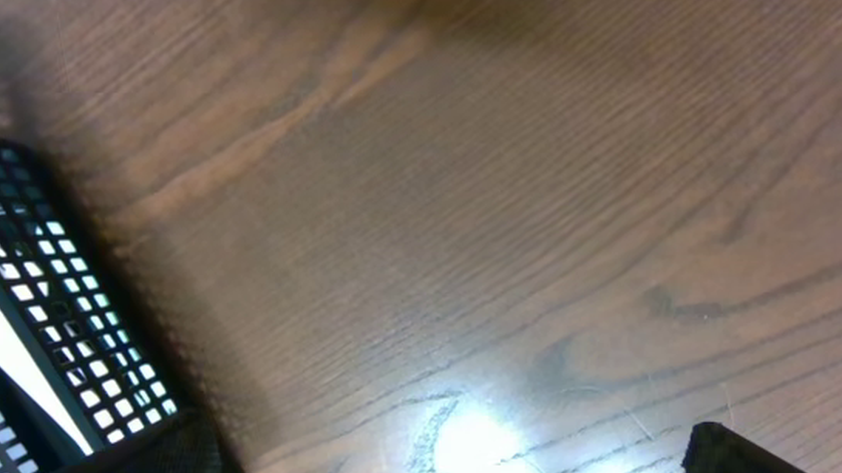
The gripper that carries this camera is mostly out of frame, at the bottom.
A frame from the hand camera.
Question: sideways move needed to align with the black basket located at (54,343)? Roughly is fine.
Answer: Left by 191 mm.

Question: Advance the TCP 190 mm along its approach direction: would it remain short of the black basket? (yes/no)
Answer: No.

